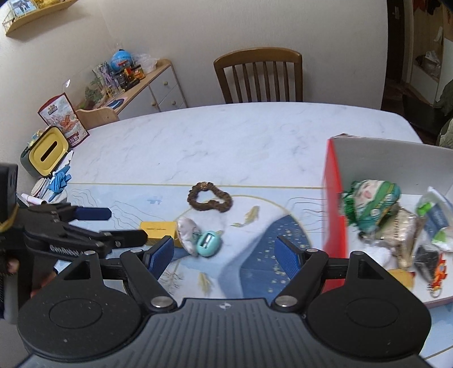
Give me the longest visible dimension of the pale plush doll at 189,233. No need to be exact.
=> 2 in
